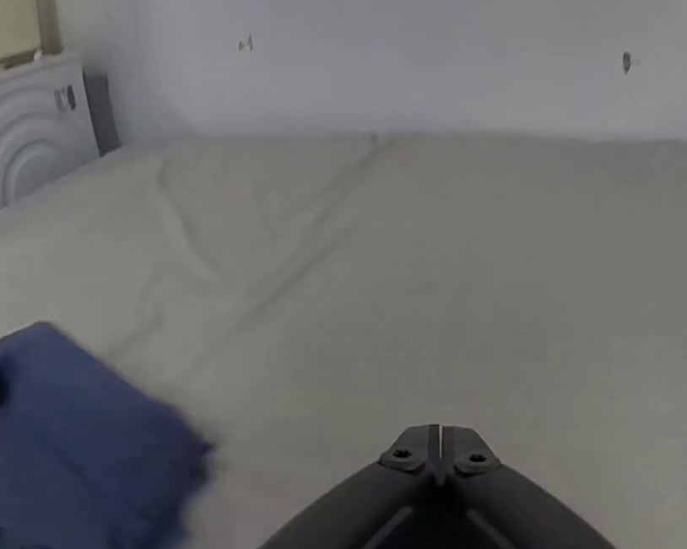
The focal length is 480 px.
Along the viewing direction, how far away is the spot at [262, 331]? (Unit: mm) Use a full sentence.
From where the picture was taken, the spot at [262, 331] is about 481mm away.
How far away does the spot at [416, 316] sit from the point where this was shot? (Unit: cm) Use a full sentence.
From the viewpoint of this photo, the spot at [416, 316] is 46.6cm away.
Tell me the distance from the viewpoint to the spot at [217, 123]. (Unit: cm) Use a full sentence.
The estimated depth of the spot at [217, 123] from the camera is 138.6cm.
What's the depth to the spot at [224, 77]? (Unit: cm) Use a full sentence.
In this image, the depth of the spot at [224, 77] is roughly 129.9cm.
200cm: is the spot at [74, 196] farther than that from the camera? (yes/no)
No
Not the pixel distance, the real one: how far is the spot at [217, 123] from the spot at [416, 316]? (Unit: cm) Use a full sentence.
Between the spot at [217, 123] and the spot at [416, 316], the distance is 113.8cm.
